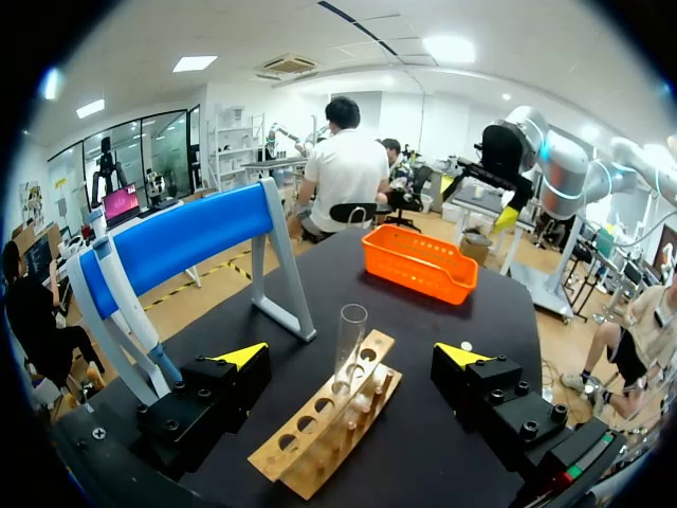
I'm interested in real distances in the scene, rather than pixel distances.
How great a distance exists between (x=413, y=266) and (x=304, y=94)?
240.56 inches

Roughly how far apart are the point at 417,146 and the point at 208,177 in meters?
4.661

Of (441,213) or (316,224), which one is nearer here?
(316,224)

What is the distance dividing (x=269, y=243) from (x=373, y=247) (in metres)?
2.064

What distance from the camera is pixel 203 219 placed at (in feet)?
0.711

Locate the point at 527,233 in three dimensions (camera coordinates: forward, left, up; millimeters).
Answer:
(3483, -3616, 629)

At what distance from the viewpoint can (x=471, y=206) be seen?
4.821ft

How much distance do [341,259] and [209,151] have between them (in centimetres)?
455.1

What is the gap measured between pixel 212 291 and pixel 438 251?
5.634 ft

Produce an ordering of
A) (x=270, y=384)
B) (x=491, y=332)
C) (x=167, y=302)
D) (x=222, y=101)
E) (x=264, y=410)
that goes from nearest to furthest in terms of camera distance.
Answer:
1. (x=264, y=410)
2. (x=270, y=384)
3. (x=491, y=332)
4. (x=167, y=302)
5. (x=222, y=101)

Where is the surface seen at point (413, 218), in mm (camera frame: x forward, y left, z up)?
(3297, -977, 700)

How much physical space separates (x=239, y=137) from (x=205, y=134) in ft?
2.489

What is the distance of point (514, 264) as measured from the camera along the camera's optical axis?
2.099 meters

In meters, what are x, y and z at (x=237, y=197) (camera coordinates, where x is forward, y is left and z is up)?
(0.250, 0.141, 0.084)

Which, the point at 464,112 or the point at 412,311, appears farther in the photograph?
the point at 464,112

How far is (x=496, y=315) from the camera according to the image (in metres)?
0.455

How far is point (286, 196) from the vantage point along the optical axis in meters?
3.018

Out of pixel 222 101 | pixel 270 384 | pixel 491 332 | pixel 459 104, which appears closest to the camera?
pixel 270 384

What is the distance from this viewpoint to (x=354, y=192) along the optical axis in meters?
1.282

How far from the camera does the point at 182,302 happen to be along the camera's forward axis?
1438 mm

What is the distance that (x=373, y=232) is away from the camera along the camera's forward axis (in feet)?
1.957

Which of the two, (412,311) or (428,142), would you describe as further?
(428,142)

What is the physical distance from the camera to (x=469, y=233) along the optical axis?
7.218 ft
